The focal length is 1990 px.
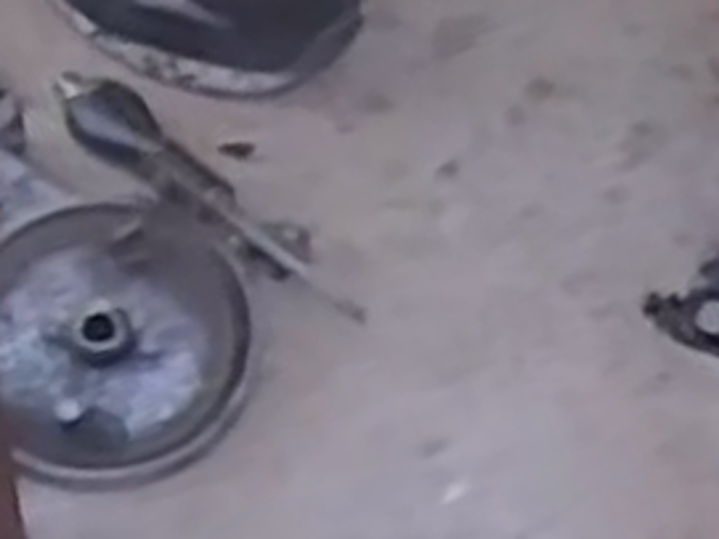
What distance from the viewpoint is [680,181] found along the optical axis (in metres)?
0.88

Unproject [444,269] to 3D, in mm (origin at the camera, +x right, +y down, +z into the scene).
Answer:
(35, 0, 840)

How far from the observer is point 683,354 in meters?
0.83

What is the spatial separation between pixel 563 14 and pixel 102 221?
24.9 cm

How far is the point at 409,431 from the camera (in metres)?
0.79

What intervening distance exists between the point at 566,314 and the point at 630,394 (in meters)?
0.04

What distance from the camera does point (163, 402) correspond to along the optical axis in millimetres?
779

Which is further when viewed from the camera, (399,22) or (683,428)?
(399,22)

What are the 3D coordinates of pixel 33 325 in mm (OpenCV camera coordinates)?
(-131, 22, 790)

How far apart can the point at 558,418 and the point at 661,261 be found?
9.3 cm

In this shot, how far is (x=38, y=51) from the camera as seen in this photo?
0.89 m

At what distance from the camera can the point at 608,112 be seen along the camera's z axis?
0.90 m

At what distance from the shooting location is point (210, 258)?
0.81 meters

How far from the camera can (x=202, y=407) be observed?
30.81 inches

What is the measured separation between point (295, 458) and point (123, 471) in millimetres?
68

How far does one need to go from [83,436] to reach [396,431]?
0.12 metres

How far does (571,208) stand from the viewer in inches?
34.18

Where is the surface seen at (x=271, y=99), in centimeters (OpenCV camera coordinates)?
(-3.8, -7.4, 87.3)

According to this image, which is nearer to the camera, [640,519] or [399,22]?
[640,519]

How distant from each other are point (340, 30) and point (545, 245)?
0.13m
